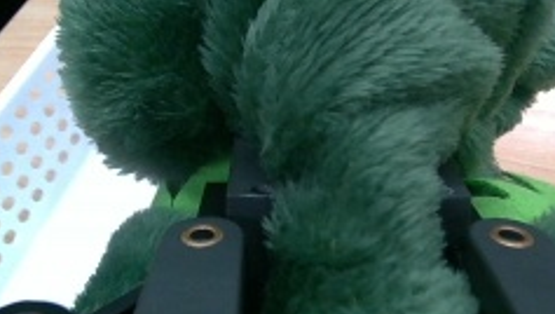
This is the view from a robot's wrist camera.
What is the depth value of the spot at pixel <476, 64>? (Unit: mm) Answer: 70 millimetres
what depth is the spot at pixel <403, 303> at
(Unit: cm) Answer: 6.7 centimetres
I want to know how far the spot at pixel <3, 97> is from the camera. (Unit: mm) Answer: 296 millimetres
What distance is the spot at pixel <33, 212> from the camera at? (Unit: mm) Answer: 322 millimetres
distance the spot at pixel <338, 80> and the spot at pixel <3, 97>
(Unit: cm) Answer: 28.2 centimetres
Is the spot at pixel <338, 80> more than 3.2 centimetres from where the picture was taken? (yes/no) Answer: Yes
